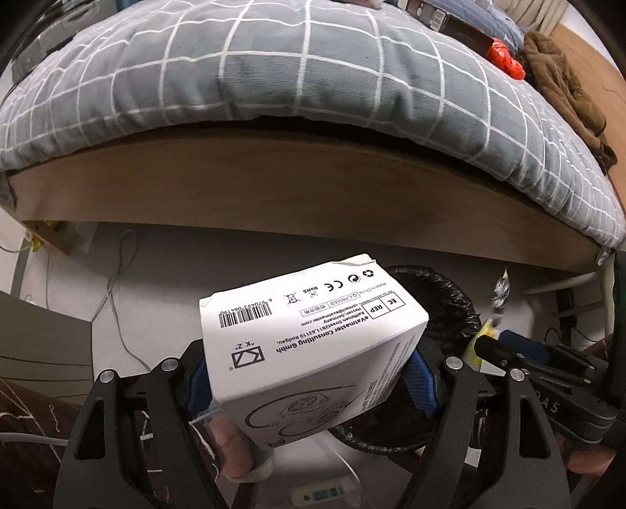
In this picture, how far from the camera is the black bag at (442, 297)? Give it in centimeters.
34.4

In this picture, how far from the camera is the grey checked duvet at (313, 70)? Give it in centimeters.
11.0

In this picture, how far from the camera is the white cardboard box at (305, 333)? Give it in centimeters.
6.5

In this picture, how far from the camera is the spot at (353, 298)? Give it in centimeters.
7.5

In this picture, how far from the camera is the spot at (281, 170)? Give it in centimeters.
21.1

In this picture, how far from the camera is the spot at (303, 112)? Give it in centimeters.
13.2

